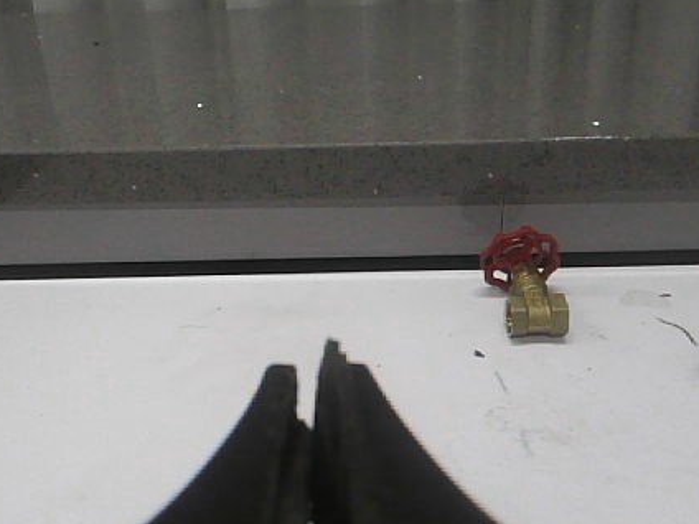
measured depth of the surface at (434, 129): 56.2 cm
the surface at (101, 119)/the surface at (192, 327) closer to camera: the surface at (192, 327)
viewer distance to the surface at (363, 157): 53.9 cm
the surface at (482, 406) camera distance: 43.1 cm
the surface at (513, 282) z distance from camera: 51.4 cm
